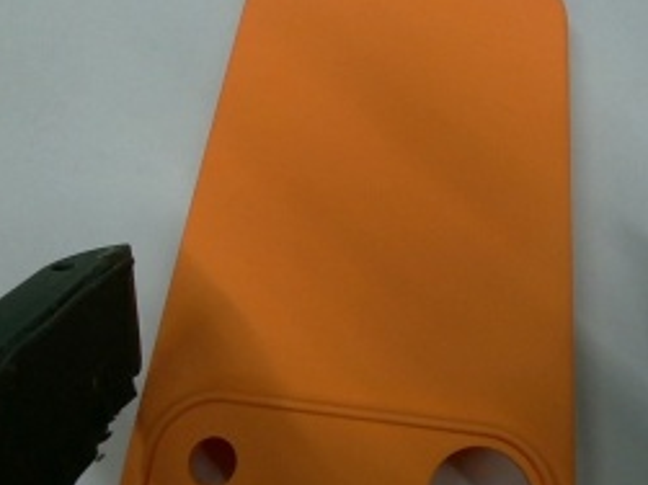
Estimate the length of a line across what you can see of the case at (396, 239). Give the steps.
True span ≈ 7.2 cm
Edges: (184, 239), (569, 239)
Span in pixels = 569 - 184 = 385 px
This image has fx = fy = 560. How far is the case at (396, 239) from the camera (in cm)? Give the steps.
Distance from the camera = focal length × true span / span in pixels = 560 × 7.2 / 385 = 10.5 cm
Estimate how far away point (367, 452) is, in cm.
9.1
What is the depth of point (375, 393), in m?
0.095
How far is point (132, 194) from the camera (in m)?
0.123
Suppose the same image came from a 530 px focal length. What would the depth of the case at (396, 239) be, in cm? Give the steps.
Distance from the camera = focal length × true span / span in pixels = 530 × 7.2 / 385 = 9.9 cm
